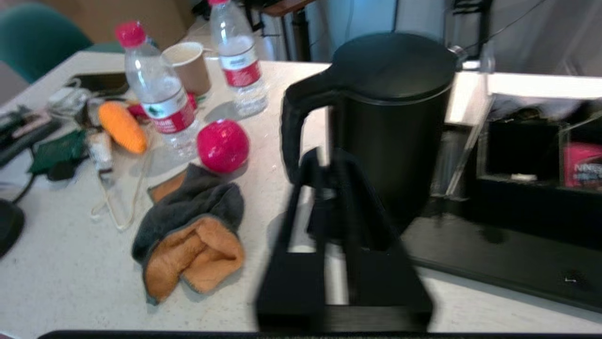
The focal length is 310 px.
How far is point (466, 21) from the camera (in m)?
1.25
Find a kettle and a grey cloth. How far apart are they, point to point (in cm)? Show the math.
Kettle: at (383, 86), depth ≈ 26.9 cm
Grey cloth: at (205, 196), depth ≈ 42.0 cm
Difference in the image plane ≈ 23.1 cm
Depth difference = 42.0 − 26.9 = 15.1 cm
Distance = √(difference in the image plane² + depth difference²) = √(23.1² + 15.1²) = 27.6 cm
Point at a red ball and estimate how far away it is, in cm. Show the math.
Location: (222, 139)
Opposite edges: (211, 123), (235, 169)
Apparent size = √((235 − 211)² + (169 − 123)²) = 52 px
Actual size ≈ 7.5 cm
Distance from the camera = focal length × actual size / apparent size = 310 × 7.5 / 52 = 44.7 cm
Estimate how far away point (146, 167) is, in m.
0.50
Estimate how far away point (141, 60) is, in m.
0.39
